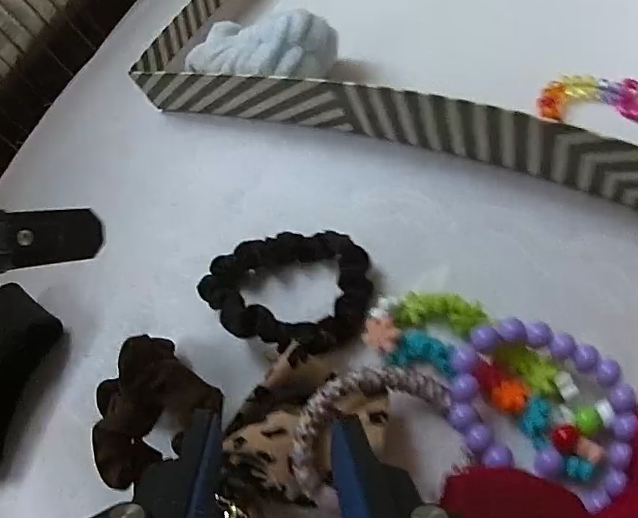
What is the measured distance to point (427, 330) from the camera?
167 mm

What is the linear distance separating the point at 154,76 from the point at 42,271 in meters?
0.14

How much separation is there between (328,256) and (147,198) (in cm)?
12.2

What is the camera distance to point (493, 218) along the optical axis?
0.596 feet

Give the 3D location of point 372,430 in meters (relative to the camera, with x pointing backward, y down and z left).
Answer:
(-0.138, 0.052, -0.017)

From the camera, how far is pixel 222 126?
0.848 feet

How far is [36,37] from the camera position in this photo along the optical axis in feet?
1.36

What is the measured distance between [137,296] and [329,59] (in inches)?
6.12

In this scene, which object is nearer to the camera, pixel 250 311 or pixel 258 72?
pixel 250 311

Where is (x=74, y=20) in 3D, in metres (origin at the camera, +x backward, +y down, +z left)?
(-0.447, -0.286, 0.272)

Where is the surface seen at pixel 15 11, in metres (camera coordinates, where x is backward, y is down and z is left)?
(-0.381, -0.278, 0.311)

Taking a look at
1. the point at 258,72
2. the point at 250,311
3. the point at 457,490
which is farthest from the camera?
the point at 258,72

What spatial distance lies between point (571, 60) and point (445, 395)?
7.25 inches

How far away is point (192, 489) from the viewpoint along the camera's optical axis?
0.265 feet

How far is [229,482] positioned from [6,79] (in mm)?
477

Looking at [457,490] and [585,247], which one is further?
[585,247]

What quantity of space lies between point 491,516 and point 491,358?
0.05 meters

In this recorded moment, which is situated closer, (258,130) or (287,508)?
(287,508)

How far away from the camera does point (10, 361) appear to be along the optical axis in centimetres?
20.4

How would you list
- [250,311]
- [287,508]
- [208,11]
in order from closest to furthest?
[287,508] < [250,311] < [208,11]

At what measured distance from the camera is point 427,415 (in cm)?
15.4

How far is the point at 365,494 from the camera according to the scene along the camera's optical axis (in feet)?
0.27

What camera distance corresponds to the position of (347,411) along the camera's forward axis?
144mm
